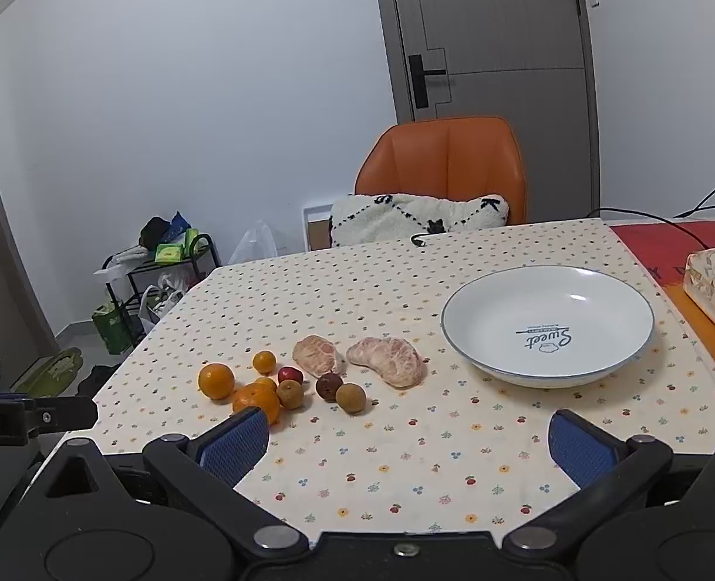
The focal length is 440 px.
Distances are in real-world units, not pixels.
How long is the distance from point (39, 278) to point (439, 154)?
2648 mm

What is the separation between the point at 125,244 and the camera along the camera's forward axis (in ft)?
7.226

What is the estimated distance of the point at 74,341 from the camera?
247.7 centimetres

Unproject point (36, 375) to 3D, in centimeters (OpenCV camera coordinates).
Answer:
(-202.8, 49.6, 215.9)

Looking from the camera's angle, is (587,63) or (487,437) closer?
(487,437)

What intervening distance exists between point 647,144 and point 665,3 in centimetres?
51.7

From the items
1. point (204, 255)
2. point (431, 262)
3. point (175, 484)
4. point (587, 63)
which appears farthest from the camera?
point (204, 255)

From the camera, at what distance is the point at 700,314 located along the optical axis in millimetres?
373

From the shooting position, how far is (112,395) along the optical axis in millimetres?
472

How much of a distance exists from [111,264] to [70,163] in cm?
68.6

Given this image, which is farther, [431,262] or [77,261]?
[77,261]

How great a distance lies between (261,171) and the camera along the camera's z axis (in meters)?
1.942

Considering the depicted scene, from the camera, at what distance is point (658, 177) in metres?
1.167

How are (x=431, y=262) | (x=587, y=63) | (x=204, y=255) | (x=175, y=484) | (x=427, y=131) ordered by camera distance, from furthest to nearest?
(x=204, y=255), (x=587, y=63), (x=427, y=131), (x=431, y=262), (x=175, y=484)

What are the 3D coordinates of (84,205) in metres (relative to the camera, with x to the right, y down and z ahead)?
(-1.573, -0.492, 2.130)

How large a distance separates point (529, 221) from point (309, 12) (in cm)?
135.7

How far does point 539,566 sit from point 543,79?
1944 millimetres

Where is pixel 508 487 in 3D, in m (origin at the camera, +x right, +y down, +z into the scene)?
(0.099, 0.134, 0.263)

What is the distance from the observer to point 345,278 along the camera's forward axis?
635 mm

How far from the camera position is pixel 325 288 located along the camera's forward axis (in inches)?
24.37

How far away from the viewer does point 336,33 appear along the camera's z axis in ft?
5.357

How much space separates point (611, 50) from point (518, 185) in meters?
0.965

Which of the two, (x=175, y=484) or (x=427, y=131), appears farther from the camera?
(x=427, y=131)
